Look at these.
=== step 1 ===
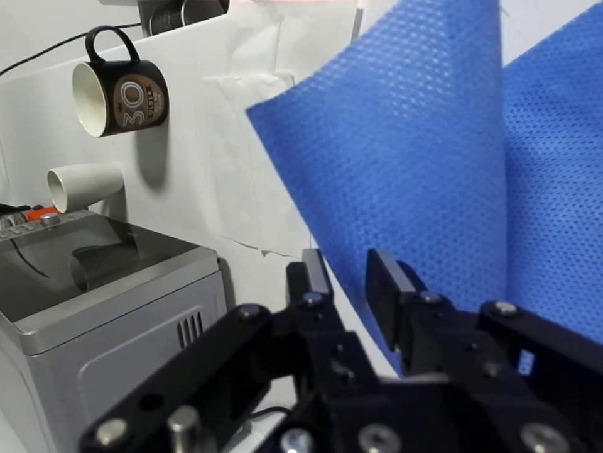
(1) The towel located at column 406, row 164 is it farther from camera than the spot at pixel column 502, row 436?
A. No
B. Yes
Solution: B
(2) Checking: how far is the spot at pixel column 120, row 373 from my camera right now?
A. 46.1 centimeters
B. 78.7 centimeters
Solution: A
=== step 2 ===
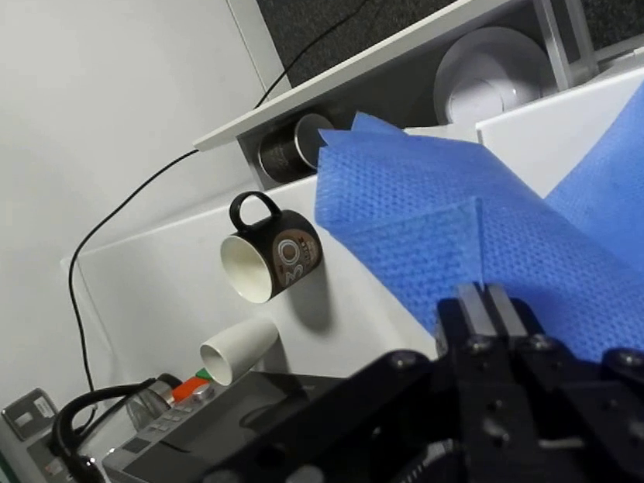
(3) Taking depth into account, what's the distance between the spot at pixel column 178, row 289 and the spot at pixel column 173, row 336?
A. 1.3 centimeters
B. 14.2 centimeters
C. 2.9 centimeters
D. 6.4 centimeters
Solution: B
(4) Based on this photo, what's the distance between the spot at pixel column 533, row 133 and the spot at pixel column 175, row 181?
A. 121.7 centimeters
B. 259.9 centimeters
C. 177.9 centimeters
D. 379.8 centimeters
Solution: A
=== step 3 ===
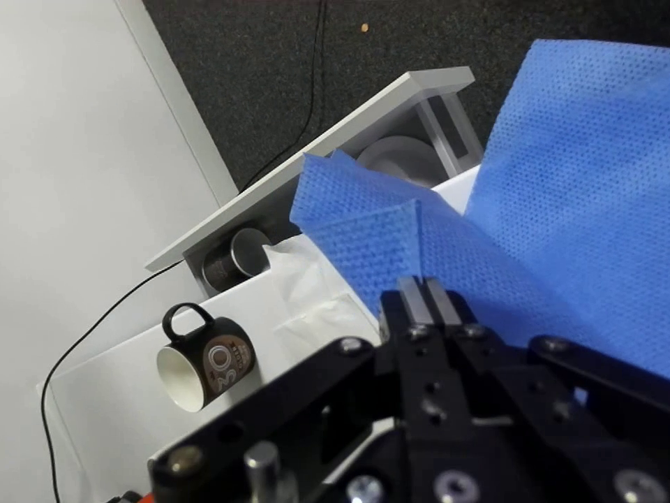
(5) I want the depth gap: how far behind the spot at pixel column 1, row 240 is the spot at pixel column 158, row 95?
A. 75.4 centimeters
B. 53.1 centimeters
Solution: B
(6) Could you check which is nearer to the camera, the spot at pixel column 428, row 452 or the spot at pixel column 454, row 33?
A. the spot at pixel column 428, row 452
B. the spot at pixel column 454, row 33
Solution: A
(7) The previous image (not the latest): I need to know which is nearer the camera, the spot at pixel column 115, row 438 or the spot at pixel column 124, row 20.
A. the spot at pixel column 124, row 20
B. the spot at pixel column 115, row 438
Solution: B
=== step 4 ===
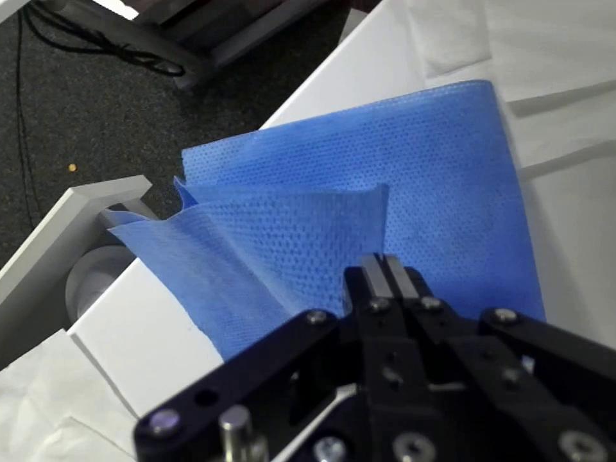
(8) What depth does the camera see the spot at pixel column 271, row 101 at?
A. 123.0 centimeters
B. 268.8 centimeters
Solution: A
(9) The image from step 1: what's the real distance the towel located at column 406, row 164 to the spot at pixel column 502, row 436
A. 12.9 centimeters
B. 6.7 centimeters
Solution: A
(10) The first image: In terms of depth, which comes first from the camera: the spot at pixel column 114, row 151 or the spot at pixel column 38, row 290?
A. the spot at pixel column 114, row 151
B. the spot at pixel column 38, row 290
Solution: B
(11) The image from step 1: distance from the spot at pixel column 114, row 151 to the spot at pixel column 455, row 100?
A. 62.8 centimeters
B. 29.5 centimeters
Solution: A
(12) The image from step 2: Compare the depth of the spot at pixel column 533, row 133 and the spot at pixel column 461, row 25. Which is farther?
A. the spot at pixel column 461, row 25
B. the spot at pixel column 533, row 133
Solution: A
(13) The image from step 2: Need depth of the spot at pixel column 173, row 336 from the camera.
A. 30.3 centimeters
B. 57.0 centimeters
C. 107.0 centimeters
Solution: C
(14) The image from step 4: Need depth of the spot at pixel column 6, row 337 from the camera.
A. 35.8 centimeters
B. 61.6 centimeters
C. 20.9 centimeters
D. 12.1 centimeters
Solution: B
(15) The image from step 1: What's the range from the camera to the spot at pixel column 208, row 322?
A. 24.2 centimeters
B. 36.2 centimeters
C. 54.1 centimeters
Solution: C
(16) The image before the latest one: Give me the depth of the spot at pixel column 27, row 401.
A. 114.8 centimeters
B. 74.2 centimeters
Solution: A
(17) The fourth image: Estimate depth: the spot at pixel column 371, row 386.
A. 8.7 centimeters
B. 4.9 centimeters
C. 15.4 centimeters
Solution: A
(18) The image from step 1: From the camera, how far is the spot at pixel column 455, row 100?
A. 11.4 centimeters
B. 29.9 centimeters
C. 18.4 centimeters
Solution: C
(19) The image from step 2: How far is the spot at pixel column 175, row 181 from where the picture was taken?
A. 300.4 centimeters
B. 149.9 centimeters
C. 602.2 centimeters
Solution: B
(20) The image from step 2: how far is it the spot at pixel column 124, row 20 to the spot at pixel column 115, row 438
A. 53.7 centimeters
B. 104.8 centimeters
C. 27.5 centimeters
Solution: B
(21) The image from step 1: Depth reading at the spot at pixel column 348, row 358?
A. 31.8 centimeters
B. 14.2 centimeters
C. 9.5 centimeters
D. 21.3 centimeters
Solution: C
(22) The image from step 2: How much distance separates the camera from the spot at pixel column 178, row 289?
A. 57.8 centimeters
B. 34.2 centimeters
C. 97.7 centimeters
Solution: C
